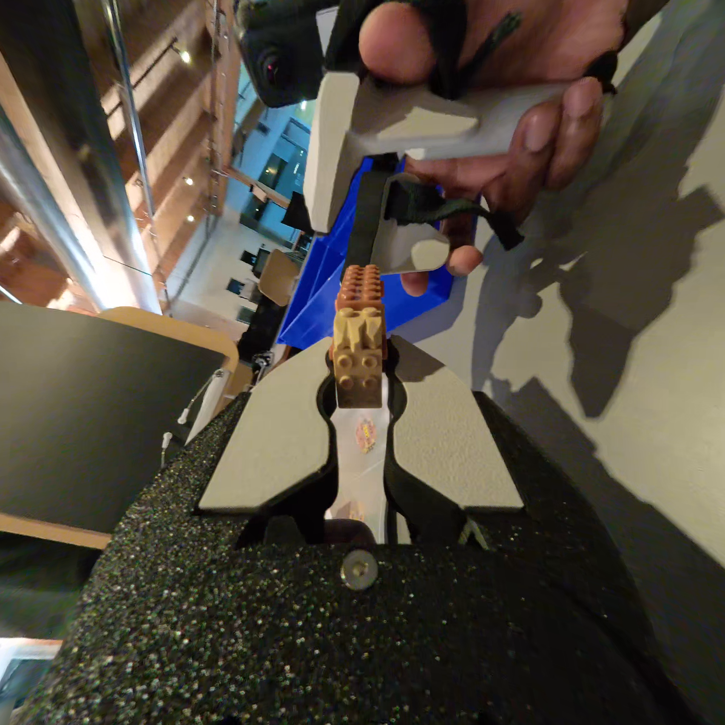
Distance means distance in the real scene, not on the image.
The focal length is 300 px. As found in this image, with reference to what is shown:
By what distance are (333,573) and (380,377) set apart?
0.199 ft

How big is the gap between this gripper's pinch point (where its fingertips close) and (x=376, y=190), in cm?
9.7

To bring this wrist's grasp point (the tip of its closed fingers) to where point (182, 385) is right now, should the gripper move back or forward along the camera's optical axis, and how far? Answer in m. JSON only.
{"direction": "forward", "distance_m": 0.346}

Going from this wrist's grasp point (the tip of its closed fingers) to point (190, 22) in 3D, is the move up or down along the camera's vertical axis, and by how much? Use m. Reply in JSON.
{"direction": "up", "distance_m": 4.802}

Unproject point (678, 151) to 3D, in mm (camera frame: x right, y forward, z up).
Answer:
(153, 147, 102)

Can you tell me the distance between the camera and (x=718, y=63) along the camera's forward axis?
0.146 m

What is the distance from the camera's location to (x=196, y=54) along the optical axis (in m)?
4.722

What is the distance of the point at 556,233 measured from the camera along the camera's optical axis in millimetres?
196

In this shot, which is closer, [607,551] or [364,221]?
[607,551]

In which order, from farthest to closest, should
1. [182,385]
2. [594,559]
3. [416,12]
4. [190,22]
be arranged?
[190,22] > [182,385] > [416,12] > [594,559]

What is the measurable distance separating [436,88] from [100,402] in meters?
0.568

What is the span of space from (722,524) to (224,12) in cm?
707.7

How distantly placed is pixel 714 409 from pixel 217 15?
265.41 inches

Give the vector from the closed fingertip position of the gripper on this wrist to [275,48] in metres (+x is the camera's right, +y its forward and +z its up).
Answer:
(-0.048, 0.026, 0.166)

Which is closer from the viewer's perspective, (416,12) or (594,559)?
(594,559)

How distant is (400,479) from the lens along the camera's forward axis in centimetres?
7.0

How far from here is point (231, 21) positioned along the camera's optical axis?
4556 mm

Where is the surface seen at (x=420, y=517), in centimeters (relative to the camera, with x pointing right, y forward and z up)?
(1.4, 7.2, -3.6)

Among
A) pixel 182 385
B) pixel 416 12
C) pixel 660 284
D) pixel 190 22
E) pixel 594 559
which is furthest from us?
pixel 190 22

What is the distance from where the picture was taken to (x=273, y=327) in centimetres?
261.5

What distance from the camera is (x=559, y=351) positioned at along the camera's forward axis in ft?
0.535

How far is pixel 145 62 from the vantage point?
3.612 metres

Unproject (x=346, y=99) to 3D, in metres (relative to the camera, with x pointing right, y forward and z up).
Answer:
(-0.006, 0.105, 0.090)

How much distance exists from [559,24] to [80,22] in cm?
483.5

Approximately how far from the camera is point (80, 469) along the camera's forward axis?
0.426 meters

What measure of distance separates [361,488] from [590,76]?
30.6 centimetres

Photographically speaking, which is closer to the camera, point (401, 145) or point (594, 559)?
point (594, 559)
